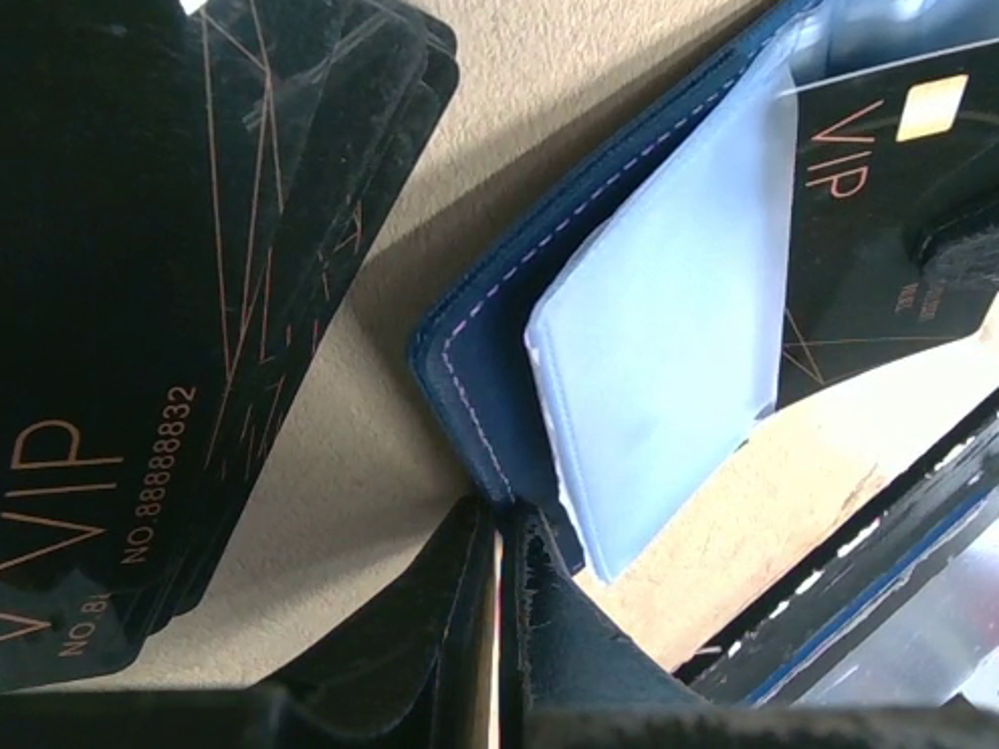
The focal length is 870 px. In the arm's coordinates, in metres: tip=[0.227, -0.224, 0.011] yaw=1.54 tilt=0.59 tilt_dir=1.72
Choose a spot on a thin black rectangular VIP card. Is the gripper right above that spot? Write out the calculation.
Thin black rectangular VIP card: pixel (927, 128)
Where the gripper would land: (499, 515)
Offset right in the image: about 0.070 m
Offset up in the image: about 0.058 m
Image right, in the arm's axes = (cos(yaw), sin(yaw)) = (cos(1.54), sin(1.54)) = (0.031, 1.000)
Image up, in the arm's axes = (-sin(yaw), cos(yaw)) = (-1.000, 0.031)
Move = offset right * image right + offset up * image up = 0.070 * (0.031, 1.000) + 0.058 * (-1.000, 0.031) = (-0.056, 0.072) m
New position = tip + move = (0.227, -0.224) + (-0.056, 0.072) = (0.171, -0.152) m
Length of the move = sqrt((-0.056)^2 + 0.072^2) = 0.091 m
Lined up (within 0.02 m)? 0.091 >= 0.02, so no
